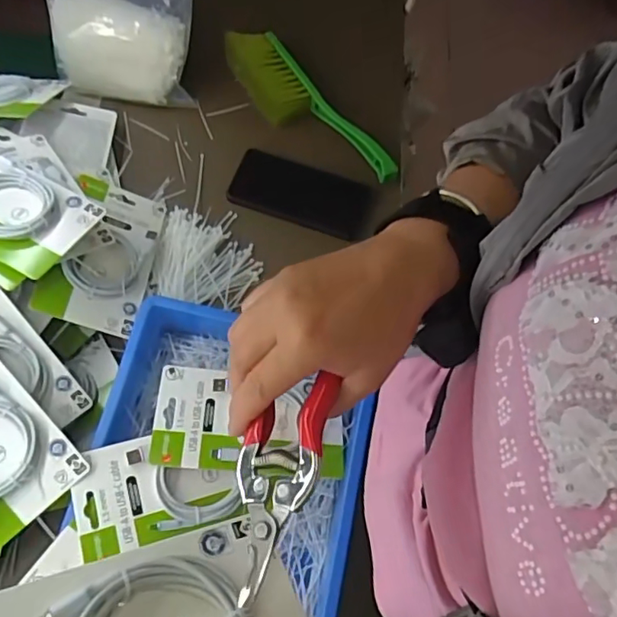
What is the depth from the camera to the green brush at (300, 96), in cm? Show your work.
Opposite edges: (236, 32), (382, 183)
Real size parallel to the image plane ≈ 26.8 cm
Size in pixels = √((382 − 236)² + (183 − 32)²) = 210 px
Focal length ≈ 540 px
Depth = focal length × real size / size in pixels = 540 × 26.8 / 210 = 68.9 cm
